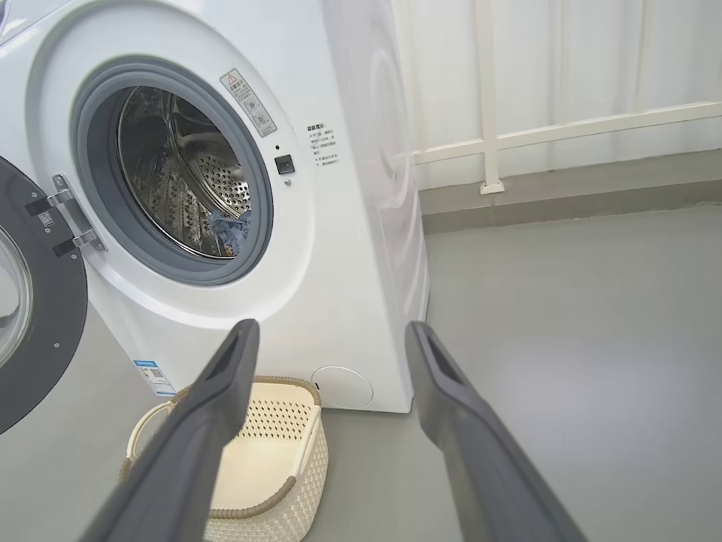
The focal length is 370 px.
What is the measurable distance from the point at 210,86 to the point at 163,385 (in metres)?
0.618

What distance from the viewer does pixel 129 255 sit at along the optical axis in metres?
0.580

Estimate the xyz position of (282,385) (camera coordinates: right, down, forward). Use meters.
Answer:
(-0.126, 0.183, 0.580)

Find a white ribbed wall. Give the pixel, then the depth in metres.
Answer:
(591, 46), 0.996 metres

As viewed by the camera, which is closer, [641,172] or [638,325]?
[638,325]

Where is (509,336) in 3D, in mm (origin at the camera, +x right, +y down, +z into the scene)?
(291, 129, 760)

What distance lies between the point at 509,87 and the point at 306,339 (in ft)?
3.116

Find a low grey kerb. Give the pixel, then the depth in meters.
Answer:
[591, 188], 1.128 meters

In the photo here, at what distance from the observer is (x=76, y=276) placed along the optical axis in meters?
0.539

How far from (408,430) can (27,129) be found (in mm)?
740

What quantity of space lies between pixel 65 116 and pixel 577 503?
84.1 cm

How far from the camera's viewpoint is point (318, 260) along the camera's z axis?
1.584 feet

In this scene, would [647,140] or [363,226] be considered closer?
[363,226]

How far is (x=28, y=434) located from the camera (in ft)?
2.565

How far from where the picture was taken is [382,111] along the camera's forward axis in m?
0.525

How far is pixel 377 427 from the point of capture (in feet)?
2.062

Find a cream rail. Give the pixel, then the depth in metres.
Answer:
(629, 119), 1.034 metres

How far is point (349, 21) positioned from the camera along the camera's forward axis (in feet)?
1.319

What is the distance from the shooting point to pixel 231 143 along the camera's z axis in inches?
17.05

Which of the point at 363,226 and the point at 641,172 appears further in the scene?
the point at 641,172
